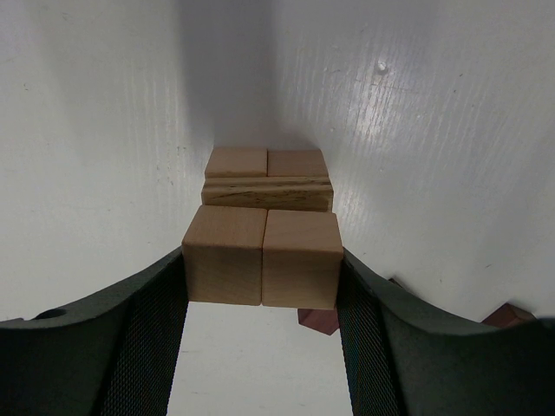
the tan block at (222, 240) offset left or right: Left by 1.4 centimetres.
